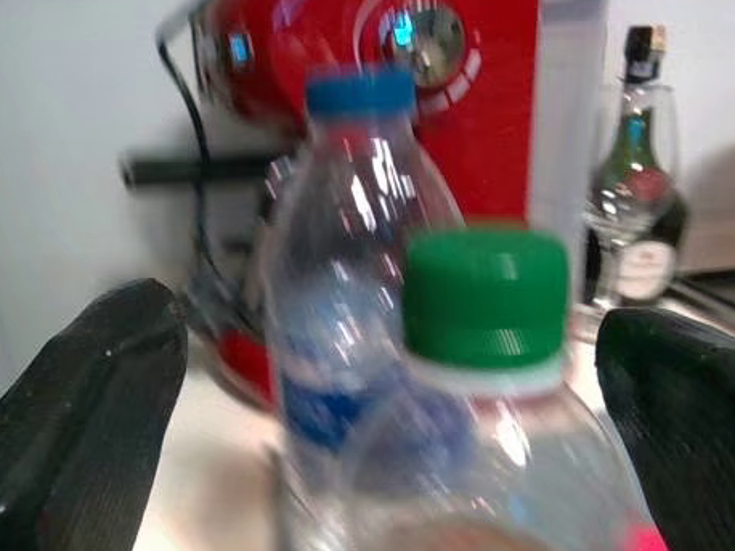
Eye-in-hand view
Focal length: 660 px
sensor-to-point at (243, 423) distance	42.0 cm
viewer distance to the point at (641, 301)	57.7 cm
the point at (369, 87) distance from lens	16.6 cm
